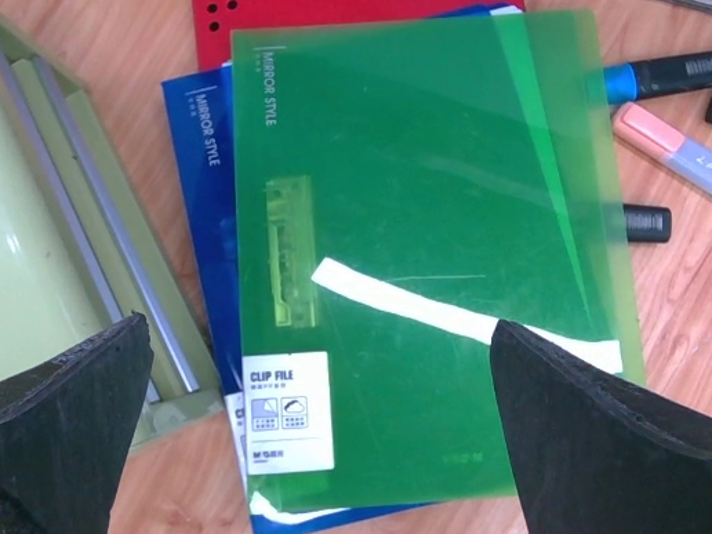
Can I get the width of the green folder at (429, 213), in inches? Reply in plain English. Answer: To fit around the green folder at (429, 213), the fingers should spread 9.8 inches.
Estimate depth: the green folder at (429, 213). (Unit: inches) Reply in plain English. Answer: The green folder at (429, 213) appears at a camera distance of 15.3 inches.
